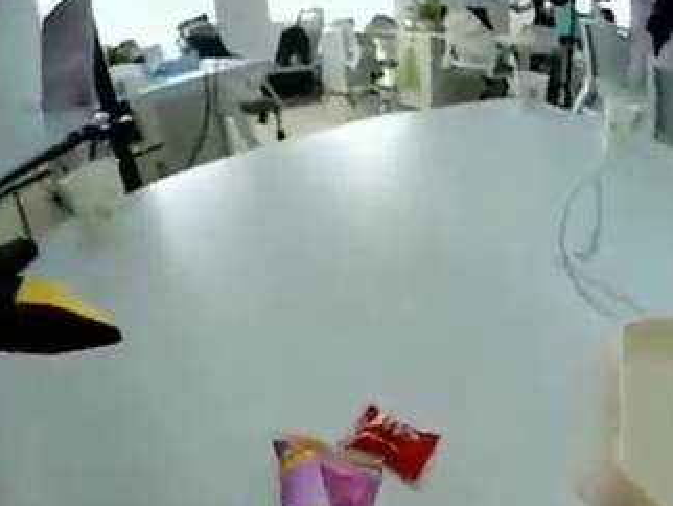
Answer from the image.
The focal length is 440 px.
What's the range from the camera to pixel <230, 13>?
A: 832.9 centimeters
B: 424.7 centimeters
B
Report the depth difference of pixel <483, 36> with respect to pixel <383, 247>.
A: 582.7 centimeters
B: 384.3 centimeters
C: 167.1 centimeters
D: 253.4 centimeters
D
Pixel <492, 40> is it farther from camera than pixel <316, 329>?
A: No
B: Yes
B
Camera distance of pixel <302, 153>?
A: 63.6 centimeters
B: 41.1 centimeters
A
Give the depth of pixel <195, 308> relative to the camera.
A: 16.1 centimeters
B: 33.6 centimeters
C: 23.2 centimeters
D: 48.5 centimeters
B
